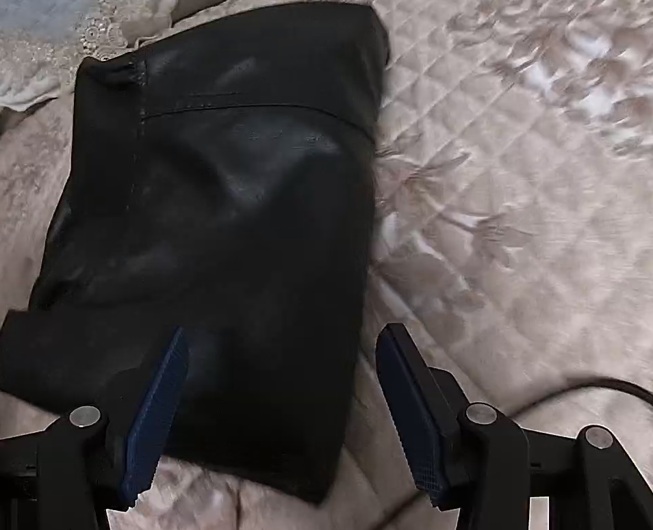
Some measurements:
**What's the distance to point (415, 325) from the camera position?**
18.7 cm.

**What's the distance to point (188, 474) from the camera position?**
19.5 cm.

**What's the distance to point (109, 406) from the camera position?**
7.7 cm.

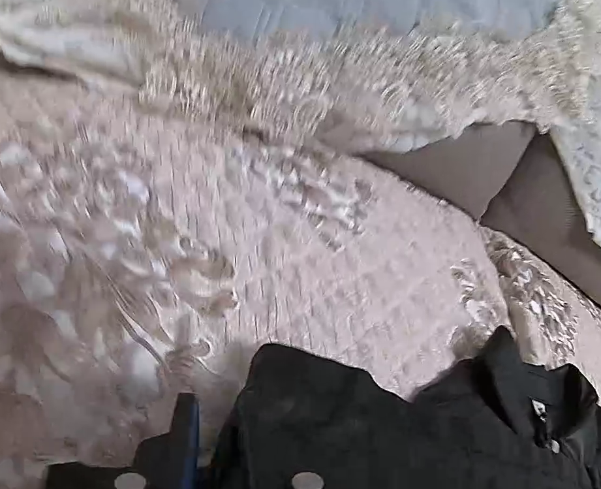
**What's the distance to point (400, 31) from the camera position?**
31.1 cm.

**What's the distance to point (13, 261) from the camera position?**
15.7 cm.

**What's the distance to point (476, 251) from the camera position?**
40.4 cm.

